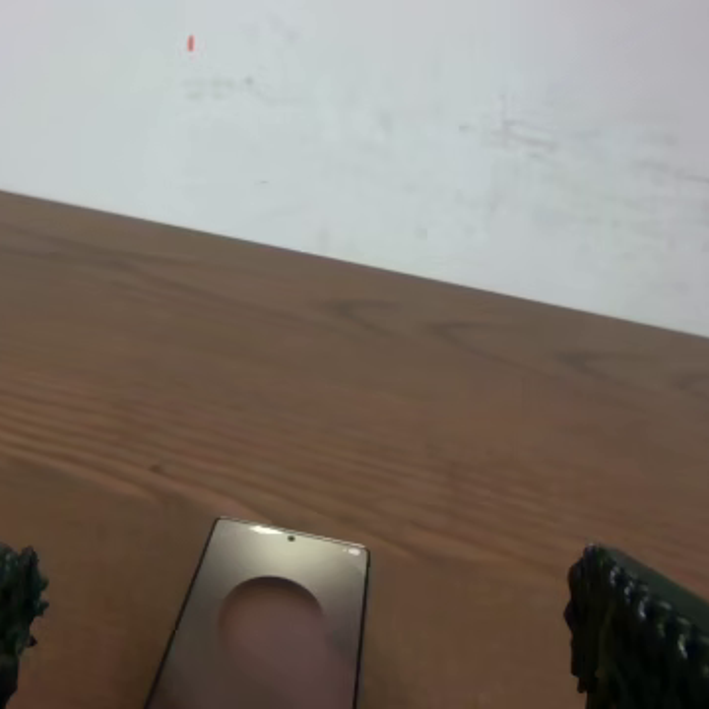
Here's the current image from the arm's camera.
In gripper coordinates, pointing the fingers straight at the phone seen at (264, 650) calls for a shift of 1.6 centimetres left and 15.0 centimetres down.
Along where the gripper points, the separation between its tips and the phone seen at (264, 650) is 10.9 centimetres.
